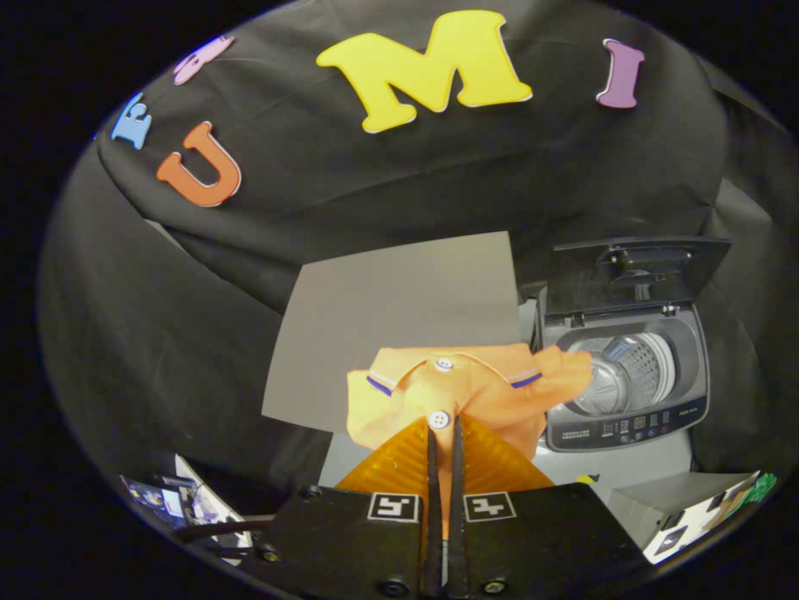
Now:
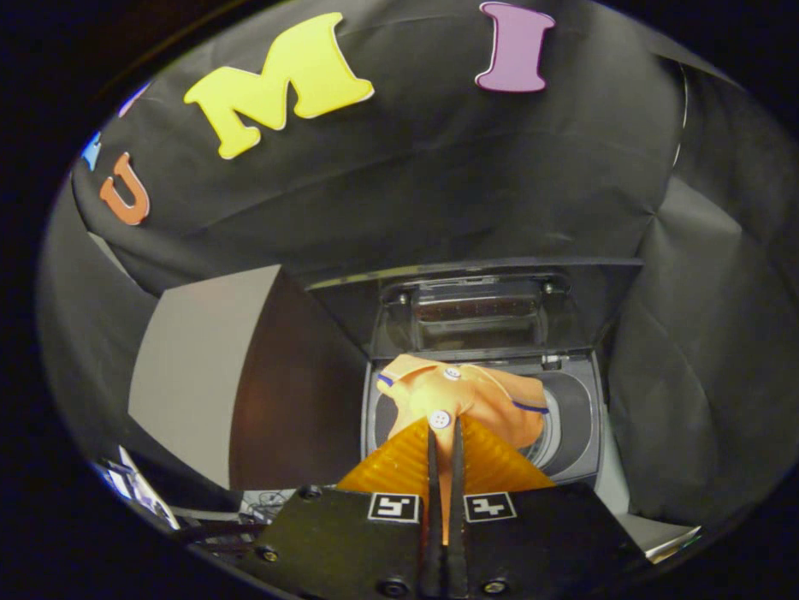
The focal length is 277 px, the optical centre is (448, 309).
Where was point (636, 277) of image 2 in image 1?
[727, 251]
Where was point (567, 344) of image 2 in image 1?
[678, 298]
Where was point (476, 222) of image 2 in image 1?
[577, 207]
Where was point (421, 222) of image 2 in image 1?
[536, 206]
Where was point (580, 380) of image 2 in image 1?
[688, 324]
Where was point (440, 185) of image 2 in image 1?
[557, 175]
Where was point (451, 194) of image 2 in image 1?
[564, 183]
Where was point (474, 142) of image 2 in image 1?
[587, 143]
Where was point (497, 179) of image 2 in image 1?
[598, 173]
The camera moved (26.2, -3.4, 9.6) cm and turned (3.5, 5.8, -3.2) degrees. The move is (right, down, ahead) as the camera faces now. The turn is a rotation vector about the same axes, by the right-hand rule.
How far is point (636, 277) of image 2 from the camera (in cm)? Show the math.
In image 1: (727, 251)
Lens distortion: too large to triangulate
Depth ≈ 24.7 cm
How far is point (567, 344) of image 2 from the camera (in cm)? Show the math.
In image 1: (678, 298)
Lens distortion: too large to triangulate
Depth ≈ 37.6 cm
